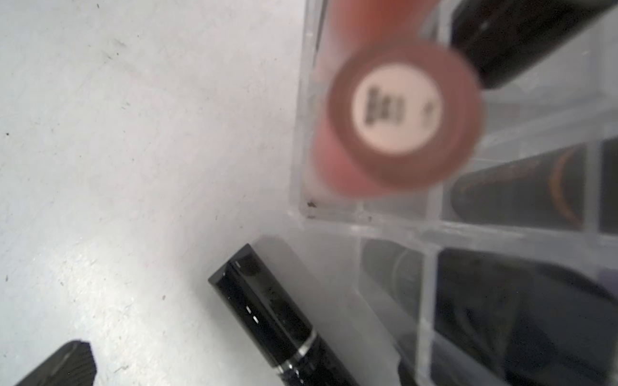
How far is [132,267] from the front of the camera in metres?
0.126

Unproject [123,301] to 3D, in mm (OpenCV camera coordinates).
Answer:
(-78, 43, 125)

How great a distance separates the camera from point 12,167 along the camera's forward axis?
12.5 cm

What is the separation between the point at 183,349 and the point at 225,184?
0.064 m

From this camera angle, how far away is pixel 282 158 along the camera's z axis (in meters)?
0.133

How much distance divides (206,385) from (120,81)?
0.413 ft

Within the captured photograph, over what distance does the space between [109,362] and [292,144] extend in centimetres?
11.3

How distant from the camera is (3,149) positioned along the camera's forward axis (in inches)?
4.92

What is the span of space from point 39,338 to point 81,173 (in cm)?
6.9

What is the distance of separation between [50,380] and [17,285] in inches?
3.54

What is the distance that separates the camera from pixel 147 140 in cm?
12.9

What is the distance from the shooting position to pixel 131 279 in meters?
0.125

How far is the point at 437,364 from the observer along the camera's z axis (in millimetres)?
86

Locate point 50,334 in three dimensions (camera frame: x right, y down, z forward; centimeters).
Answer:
(-11.1, 5.7, 12.3)

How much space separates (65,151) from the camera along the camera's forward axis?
0.127m

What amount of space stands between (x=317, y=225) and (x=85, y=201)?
0.101 metres

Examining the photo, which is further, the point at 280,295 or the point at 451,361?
the point at 280,295

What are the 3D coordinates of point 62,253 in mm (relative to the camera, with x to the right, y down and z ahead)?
(-108, 25, 125)

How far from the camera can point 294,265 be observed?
130 mm

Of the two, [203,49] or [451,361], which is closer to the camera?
[451,361]
